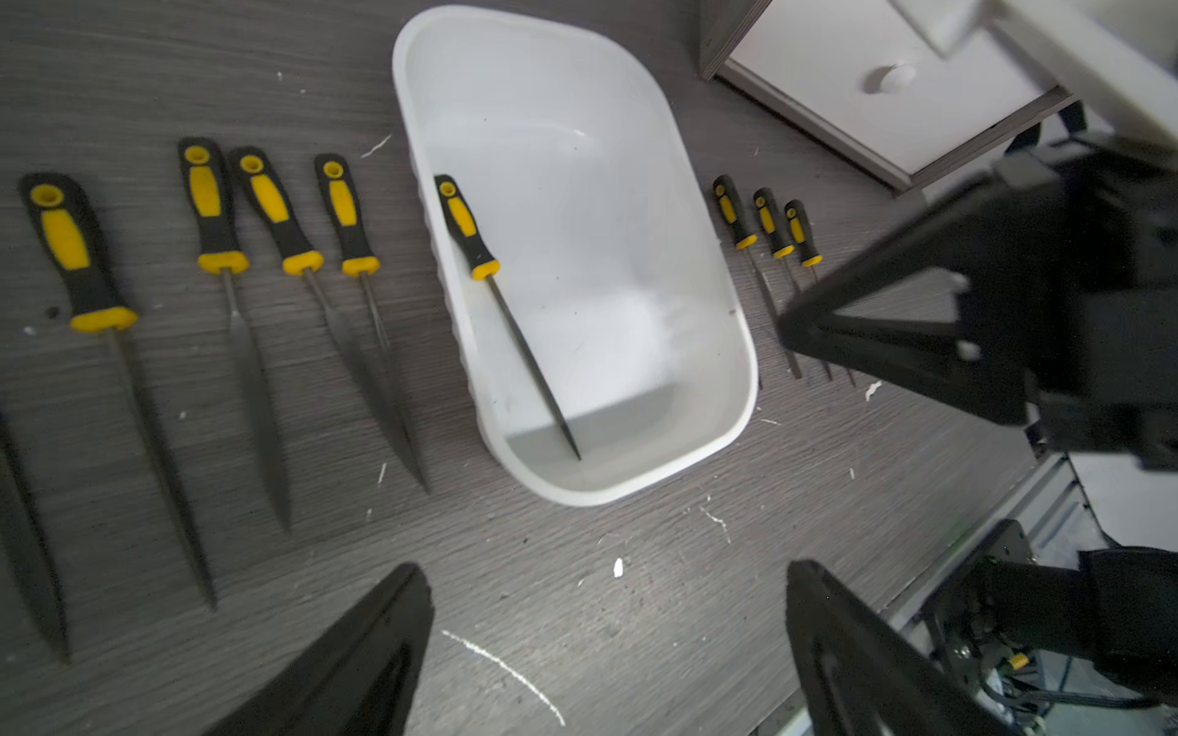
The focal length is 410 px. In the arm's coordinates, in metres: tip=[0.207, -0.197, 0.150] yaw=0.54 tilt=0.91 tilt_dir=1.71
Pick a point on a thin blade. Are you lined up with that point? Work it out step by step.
Thin blade: at (521, 343)
Where the gripper would land if lowered straight down: (480, 546)
Offset right in the picture ≈ 0.012 m
Offset up in the picture ≈ 0.102 m
Picture right, in the arm's axes = (cos(yaw), sin(yaw)) = (cos(0.54), sin(0.54)) = (0.858, 0.514)
Picture up, in the arm's axes = (-sin(yaw), cos(yaw)) = (-0.514, 0.858)
Move = offset right × picture right + offset up × picture up = 0.012 × (0.858, 0.514) + 0.102 × (-0.514, 0.858) = (-0.042, 0.094) m
Goal = tip + move = (0.207, -0.197) + (-0.042, 0.094) = (0.165, -0.103) m
Distance to move = √((-0.042)² + 0.094²) = 0.103 m
Lined up (within 0.02 m)? 0.103 ≥ 0.02, so no
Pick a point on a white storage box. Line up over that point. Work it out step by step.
White storage box: at (534, 108)
Where the gripper would land if lowered straight down: (480, 546)
Offset right in the picture ≈ 0.007 m
Offset up in the picture ≈ 0.256 m
Picture right, in the arm's axes = (cos(yaw), sin(yaw)) = (cos(0.54), sin(0.54)) = (0.858, 0.514)
Picture up, in the arm's axes = (-sin(yaw), cos(yaw)) = (-0.514, 0.858)
Move = offset right × picture right + offset up × picture up = 0.007 × (0.858, 0.514) + 0.256 × (-0.514, 0.858) = (-0.126, 0.223) m
Goal = tip + move = (0.207, -0.197) + (-0.126, 0.223) = (0.081, 0.026) m
Distance to move = √((-0.126)² + 0.223²) = 0.256 m
Lined up to begin with (within 0.02 m)? 0.256 ≥ 0.02, so no
